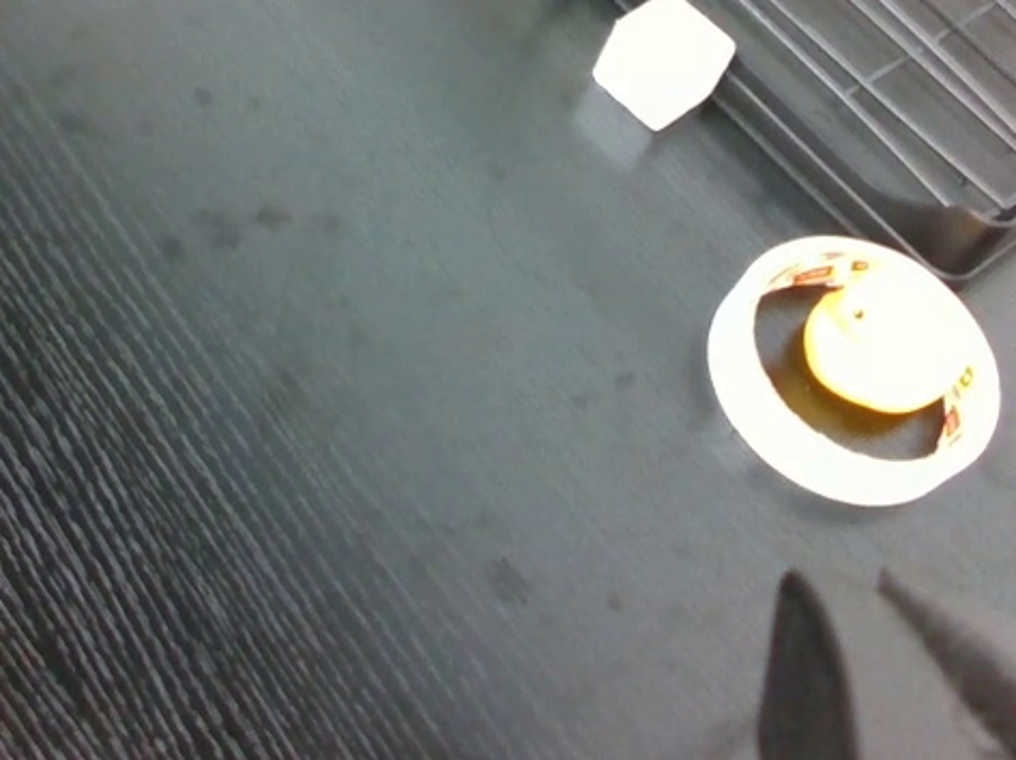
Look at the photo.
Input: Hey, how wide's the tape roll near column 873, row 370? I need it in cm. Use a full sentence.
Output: The real width of the tape roll near column 873, row 370 is roughly 9.1 centimeters.
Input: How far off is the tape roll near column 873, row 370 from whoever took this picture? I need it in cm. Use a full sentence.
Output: The camera sees the tape roll near column 873, row 370 at a depth of 43.1 centimeters.
